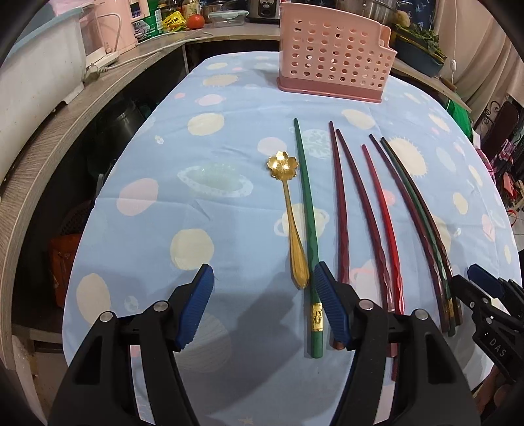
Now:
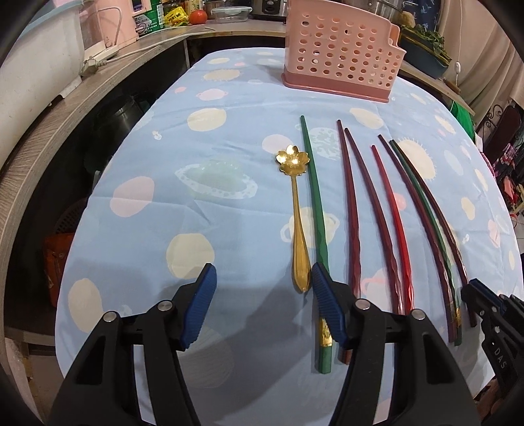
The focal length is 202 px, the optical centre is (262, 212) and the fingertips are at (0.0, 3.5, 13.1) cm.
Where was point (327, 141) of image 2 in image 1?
[318, 142]
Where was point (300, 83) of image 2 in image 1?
[295, 86]
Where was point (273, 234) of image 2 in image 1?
[268, 229]
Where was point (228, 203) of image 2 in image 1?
[226, 201]
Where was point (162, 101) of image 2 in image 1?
[163, 107]
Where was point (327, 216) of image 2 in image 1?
[317, 211]
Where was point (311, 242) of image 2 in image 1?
[303, 236]
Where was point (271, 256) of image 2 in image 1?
[267, 249]
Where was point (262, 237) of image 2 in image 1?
[258, 232]
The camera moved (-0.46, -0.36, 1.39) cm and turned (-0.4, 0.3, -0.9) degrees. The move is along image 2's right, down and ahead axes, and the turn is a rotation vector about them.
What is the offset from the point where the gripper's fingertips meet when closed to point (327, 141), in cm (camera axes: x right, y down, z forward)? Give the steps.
Same point in image 1: (318, 142)
Lens distortion: small
With the camera's turn undone = (318, 142) rotated by (0.4, -0.3, 0.9) degrees = (318, 141)
Disparity in x = 318 - 327 = -9 px, too small to triangulate
Estimated depth: about 19.1 cm
Right of the camera: about 6.6 cm
Down from the camera: about -7.4 cm
From the fingertips = (right, down, depth) - fingertips = (6.6, -7.4, 19.1) - (0.0, 3.5, 13.1) = (6.6, -10.9, 6.0) cm
Between the fingers? no
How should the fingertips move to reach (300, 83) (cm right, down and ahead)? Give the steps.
Same point in image 1: (295, 86)
Lens distortion: too large to triangulate
Estimated depth: about 24.7 cm
Right of the camera: about 5.5 cm
Down from the camera: about -18.8 cm
From the fingertips = (right, down, depth) - fingertips = (5.5, -18.8, 24.7) - (0.0, 3.5, 13.1) = (5.5, -22.3, 11.6) cm
Between the fingers? no
